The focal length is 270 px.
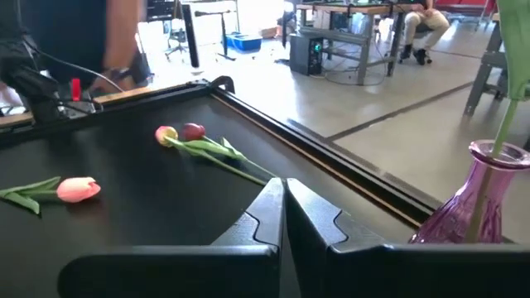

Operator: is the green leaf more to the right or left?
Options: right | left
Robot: left
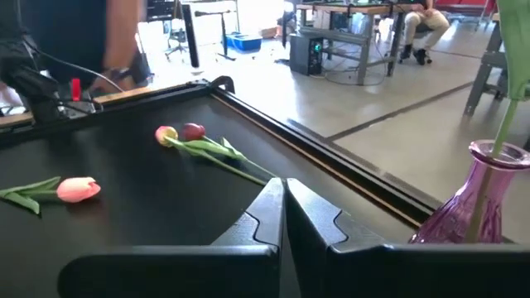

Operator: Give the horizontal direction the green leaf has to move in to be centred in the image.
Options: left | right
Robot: right
